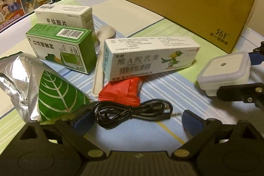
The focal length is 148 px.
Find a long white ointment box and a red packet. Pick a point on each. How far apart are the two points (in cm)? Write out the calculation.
Long white ointment box: at (152, 56), depth ≈ 15.6 cm
Red packet: at (120, 91), depth ≈ 15.7 cm
Difference across the image ≈ 5.1 cm
Depth difference = 15.7 - 15.6 = 0.1 cm
Distance = √(difference across the image² + depth difference²) = √(5.1² + 0.1²) = 5.1 cm
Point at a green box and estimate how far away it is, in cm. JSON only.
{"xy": [61, 48], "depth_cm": 16.9}
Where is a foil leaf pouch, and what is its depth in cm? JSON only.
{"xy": [41, 87], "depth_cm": 12.8}
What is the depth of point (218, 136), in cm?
7.7
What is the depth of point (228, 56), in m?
0.167
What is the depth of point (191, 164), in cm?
5.3
